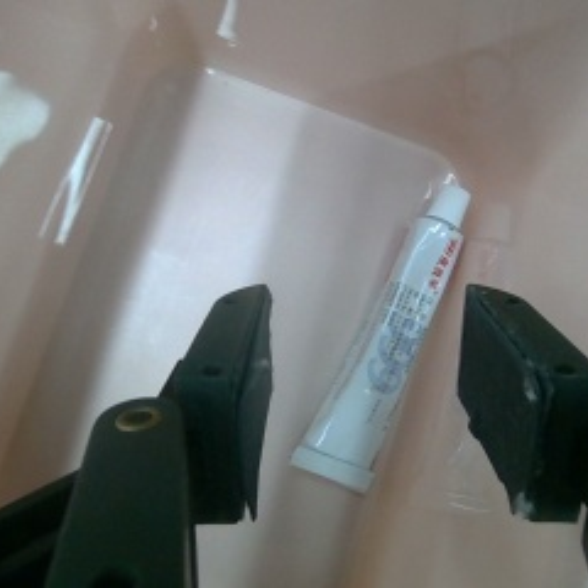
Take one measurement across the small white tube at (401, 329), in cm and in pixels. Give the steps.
Actual size ≈ 13.2 cm
Opposite edges: (327, 478), (467, 198)
Size in the image = √((467 - 327)² + (478 - 198)²) = 313 px
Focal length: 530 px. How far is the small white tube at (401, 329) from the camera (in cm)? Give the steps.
Depth = focal length × actual size / size in the image = 530 × 13.2 / 313 = 22.4 cm
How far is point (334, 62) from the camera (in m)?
0.201
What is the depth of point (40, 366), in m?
0.203
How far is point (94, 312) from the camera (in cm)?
20.8
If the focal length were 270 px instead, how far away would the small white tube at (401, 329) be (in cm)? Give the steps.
Depth = focal length × actual size / size in the image = 270 × 13.2 / 313 = 11.4 cm
